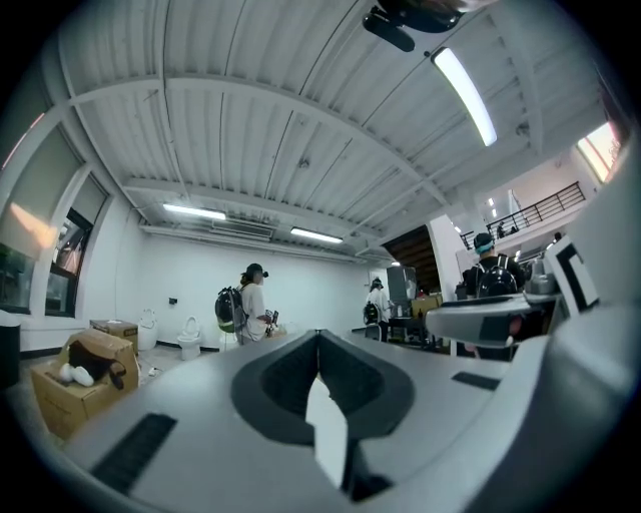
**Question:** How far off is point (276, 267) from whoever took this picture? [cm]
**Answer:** 377

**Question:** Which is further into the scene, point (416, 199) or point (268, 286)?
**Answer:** point (268, 286)

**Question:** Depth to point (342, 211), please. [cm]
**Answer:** 284

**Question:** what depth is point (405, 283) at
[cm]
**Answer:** 304

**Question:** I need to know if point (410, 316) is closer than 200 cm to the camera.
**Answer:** no

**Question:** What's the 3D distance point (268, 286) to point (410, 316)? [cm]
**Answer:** 316

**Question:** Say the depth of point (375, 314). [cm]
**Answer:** 234

